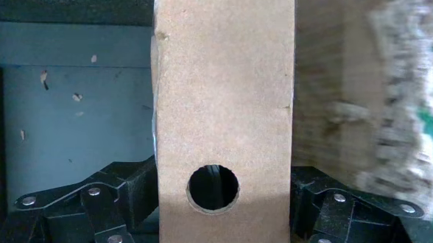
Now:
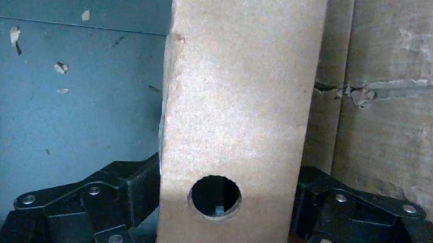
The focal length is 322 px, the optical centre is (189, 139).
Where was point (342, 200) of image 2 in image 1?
on the gripper
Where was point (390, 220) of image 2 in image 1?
on the gripper
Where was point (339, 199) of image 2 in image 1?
on the gripper
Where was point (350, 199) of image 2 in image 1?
on the gripper
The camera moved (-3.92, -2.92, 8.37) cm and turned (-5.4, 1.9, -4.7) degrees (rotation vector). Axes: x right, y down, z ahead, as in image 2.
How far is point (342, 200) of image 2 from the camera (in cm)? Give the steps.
Same point in image 1: it moves with the camera, so can't triangulate
Depth by eye ~ 11.0 cm
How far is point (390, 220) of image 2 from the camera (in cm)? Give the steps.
Same point in image 1: it moves with the camera, so can't triangulate
Depth by eye ~ 10.3 cm
